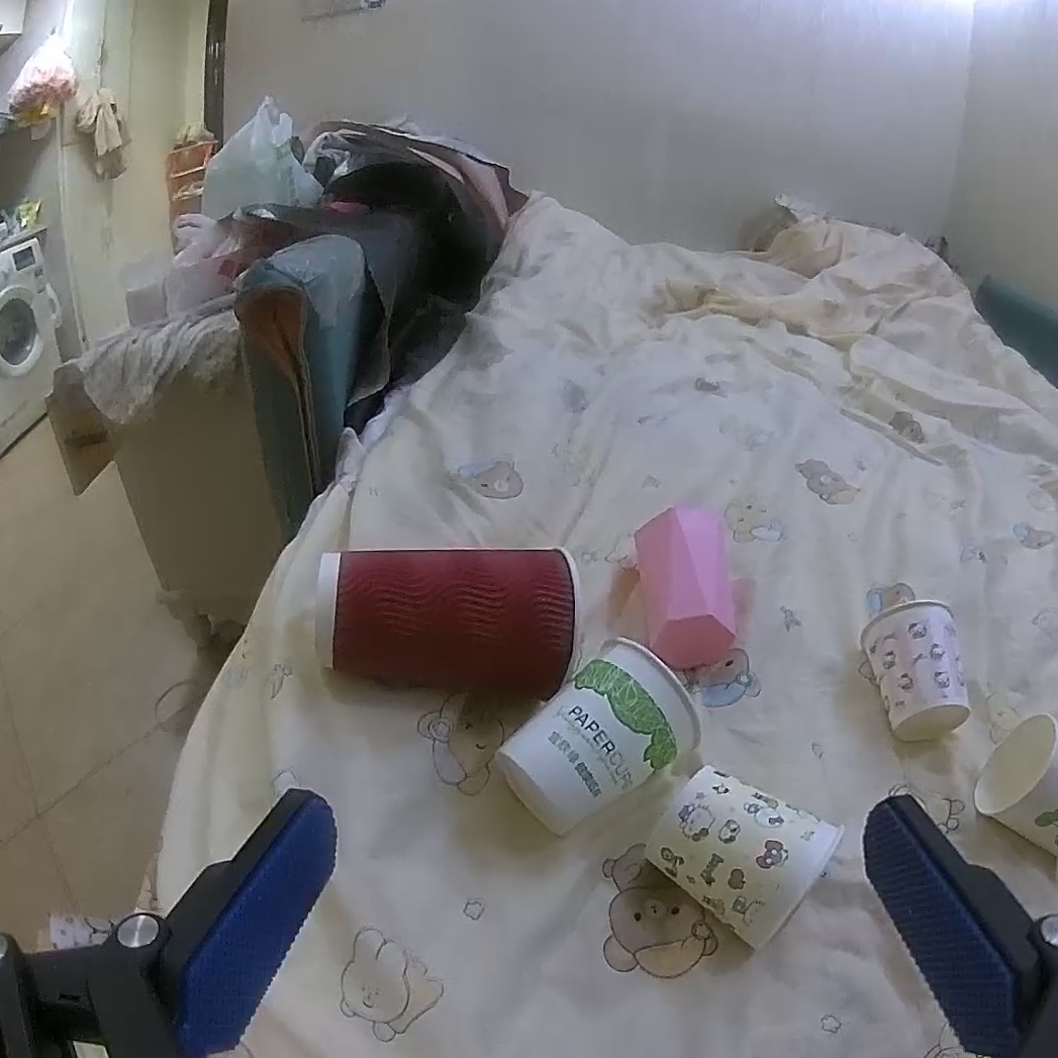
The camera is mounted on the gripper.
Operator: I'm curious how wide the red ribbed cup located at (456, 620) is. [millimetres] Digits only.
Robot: 70
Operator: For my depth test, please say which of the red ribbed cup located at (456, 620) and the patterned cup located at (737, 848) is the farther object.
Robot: red ribbed cup
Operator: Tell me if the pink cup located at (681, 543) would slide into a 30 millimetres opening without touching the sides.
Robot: No.
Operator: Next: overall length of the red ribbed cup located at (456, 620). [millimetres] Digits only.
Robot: 126
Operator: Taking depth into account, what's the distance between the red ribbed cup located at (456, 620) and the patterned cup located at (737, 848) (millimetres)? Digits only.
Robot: 165
